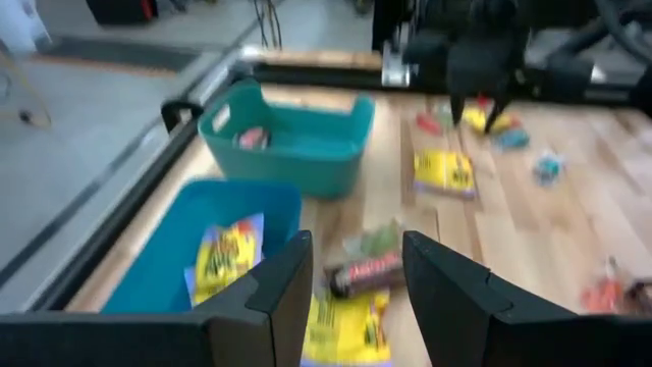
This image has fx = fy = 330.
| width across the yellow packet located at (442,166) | 7.6 centimetres |
